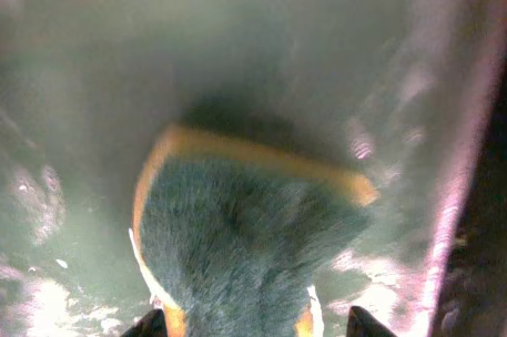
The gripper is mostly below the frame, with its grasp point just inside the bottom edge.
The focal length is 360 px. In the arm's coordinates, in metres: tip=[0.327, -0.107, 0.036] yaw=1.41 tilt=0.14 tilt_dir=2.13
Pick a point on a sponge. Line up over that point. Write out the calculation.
Sponge: at (236, 221)
Where the gripper would land: (251, 293)
Error right in the image ≈ -0.003 m
Error up in the image ≈ 0.021 m
Image right, in the arm's axes = (cos(yaw), sin(yaw)) = (cos(1.41), sin(1.41)) = (0.160, 0.987)
Image up, in the arm's axes = (-sin(yaw), cos(yaw)) = (-0.987, 0.160)
Move = error right × image right + error up × image up = -0.003 × (0.160, 0.987) + 0.021 × (-0.987, 0.160) = (-0.021, 0.000) m
Goal = tip + move = (0.327, -0.107) + (-0.021, 0.000) = (0.306, -0.107) m
Distance to move = √((-0.021)² + 0.000²) = 0.021 m
Lined up to begin with (within 0.02 m)? 0.021 ≥ 0.02, so no
